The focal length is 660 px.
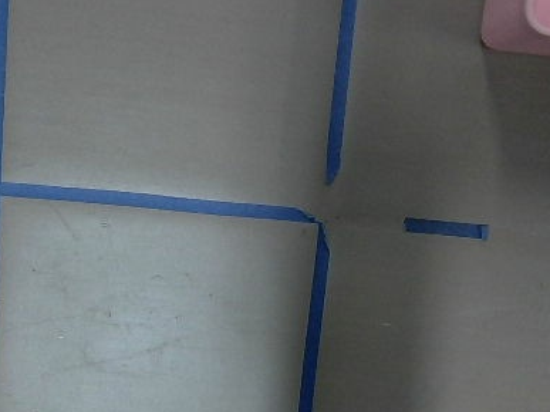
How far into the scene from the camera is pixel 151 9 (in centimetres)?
46.0

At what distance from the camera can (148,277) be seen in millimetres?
473

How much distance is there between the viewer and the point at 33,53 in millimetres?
460

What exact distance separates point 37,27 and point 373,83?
0.776 feet

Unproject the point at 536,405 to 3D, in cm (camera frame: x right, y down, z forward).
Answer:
(19.3, 14.8, 48.9)

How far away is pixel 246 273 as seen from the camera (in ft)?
1.559

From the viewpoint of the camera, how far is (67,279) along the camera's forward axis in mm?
471

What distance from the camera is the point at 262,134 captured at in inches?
18.44

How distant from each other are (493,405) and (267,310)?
0.597ft

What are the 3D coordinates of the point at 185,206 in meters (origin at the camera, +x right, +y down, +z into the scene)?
(-0.064, 0.001, 0.469)

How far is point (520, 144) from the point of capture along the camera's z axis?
1.556 ft

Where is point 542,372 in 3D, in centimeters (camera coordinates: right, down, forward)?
(19.6, 12.3, 48.7)

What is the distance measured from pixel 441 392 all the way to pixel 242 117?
0.816 ft

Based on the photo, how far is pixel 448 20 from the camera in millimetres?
467

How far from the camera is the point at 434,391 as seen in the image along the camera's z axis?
48.6 centimetres

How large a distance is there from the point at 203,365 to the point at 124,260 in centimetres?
9.7

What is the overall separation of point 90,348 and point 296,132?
21.8cm

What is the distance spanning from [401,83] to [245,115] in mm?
111
